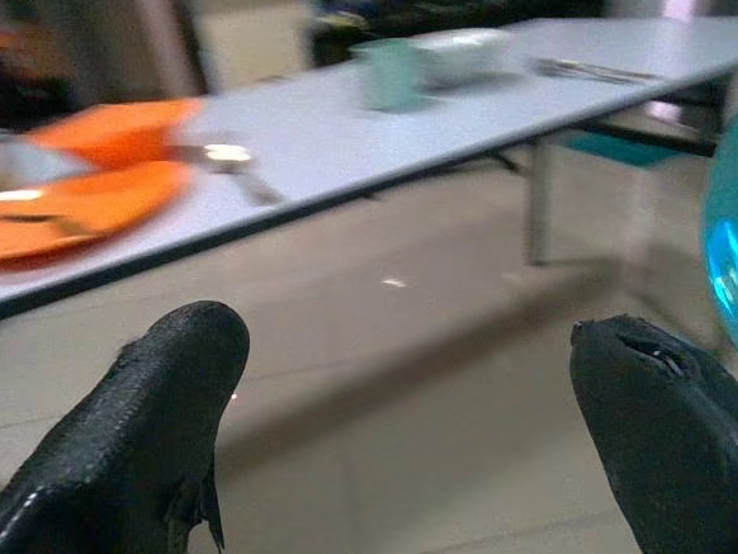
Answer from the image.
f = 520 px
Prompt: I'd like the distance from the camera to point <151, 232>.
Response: About 427 mm from the camera.

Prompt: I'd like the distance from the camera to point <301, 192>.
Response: About 466 mm from the camera.

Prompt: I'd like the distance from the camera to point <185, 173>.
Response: About 560 mm from the camera.

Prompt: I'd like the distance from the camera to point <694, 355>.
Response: About 75 mm from the camera.

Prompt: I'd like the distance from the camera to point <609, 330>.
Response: About 88 mm from the camera.

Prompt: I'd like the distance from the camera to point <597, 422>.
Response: About 90 mm from the camera.

